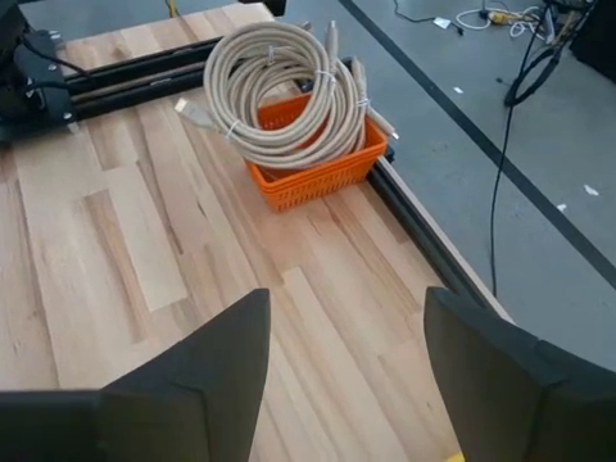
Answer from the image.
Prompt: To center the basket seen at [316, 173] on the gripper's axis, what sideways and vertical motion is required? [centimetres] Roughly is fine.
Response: Move the gripper 1cm left and 4cm down.

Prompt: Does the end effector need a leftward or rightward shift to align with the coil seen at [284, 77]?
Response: For the coil seen at [284, 77], it's left.

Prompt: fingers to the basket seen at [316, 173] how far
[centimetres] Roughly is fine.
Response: It's 35cm.

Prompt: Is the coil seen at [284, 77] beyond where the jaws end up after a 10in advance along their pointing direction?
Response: yes

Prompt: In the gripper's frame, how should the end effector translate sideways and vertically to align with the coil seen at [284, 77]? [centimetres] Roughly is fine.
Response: Move 4cm left and 6cm up.

